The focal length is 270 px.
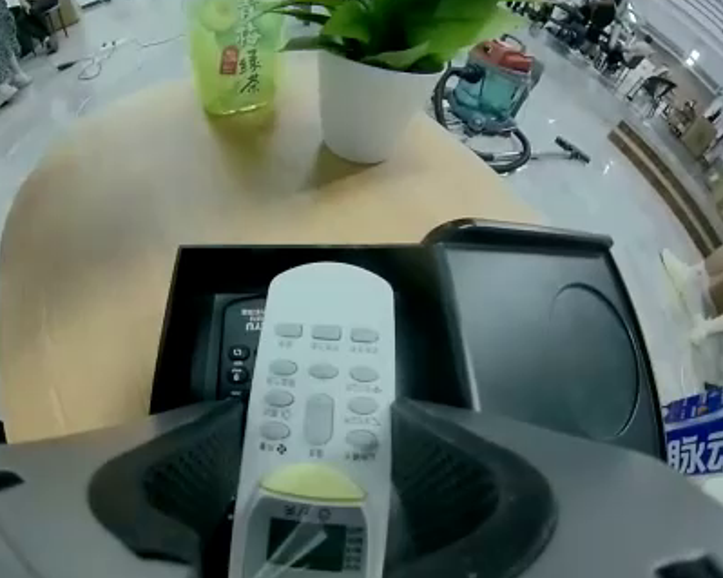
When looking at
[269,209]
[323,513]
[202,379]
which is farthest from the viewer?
[269,209]

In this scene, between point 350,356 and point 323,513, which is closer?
point 323,513

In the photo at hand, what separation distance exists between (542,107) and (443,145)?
2.320 m

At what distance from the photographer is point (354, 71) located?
0.158m

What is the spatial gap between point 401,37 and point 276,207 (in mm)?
152

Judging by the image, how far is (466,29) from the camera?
122mm

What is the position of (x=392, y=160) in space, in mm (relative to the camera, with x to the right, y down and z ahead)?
(34, -127, 259)

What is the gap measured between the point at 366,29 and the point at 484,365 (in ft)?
0.624

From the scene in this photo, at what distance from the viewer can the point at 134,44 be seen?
113.4 centimetres

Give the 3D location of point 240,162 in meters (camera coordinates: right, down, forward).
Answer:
(-0.109, -0.117, 0.219)

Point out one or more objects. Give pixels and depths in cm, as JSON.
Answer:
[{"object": "black remote", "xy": [238, 330], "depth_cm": 13.3}, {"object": "black container", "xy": [535, 341], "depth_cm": 11.9}, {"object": "white remote", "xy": [316, 433], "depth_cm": 8.5}]

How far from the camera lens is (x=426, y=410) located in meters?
0.084

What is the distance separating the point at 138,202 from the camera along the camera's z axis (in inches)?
6.98

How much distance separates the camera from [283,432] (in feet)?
0.274

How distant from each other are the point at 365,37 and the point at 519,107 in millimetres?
1510

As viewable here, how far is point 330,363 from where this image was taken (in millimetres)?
96

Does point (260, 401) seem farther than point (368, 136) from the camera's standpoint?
No

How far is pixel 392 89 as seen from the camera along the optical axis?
170mm
